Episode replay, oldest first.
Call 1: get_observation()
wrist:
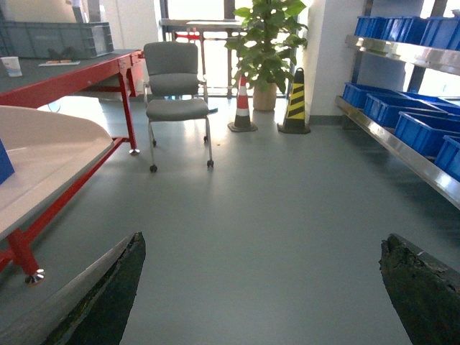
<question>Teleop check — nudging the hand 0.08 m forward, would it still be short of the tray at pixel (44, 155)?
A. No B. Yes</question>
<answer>B</answer>
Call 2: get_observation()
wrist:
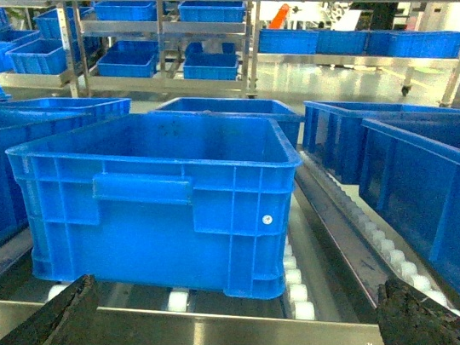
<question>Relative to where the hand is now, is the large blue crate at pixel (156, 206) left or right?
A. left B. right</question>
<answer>A</answer>
